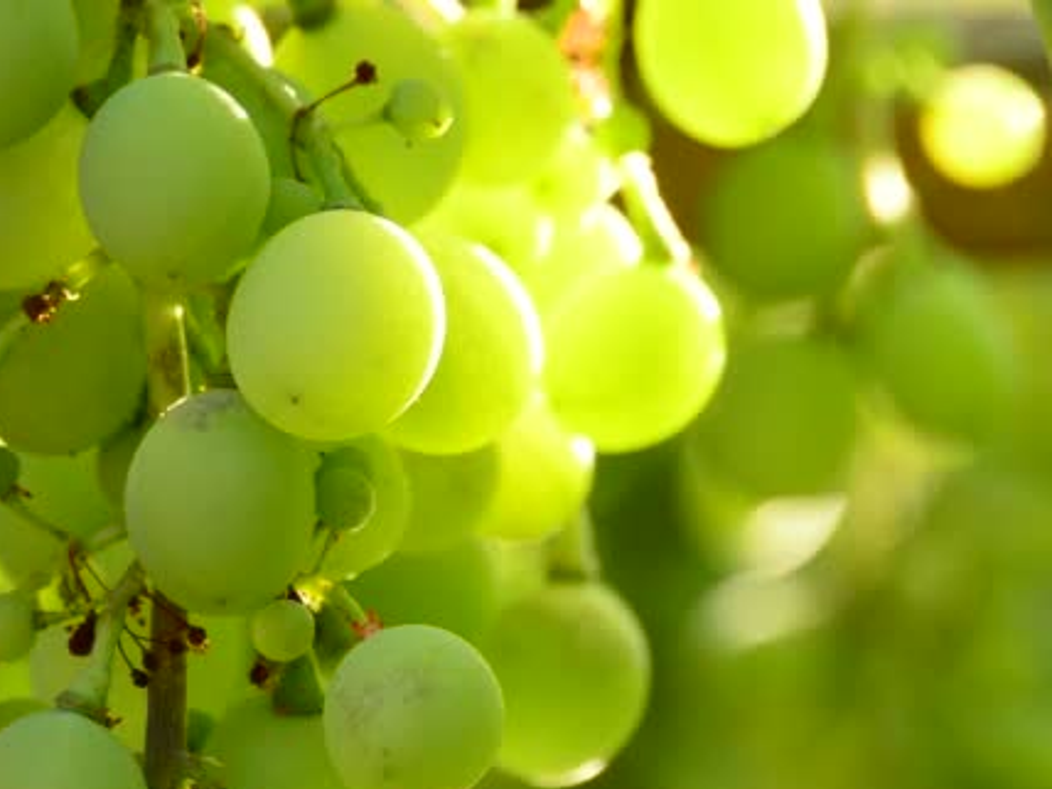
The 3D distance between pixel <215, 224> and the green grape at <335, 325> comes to 1.3 cm.
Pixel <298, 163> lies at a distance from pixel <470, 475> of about 4.0 cm.
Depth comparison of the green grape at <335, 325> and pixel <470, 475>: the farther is pixel <470, 475>.
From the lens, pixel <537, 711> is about 36.1 cm away.
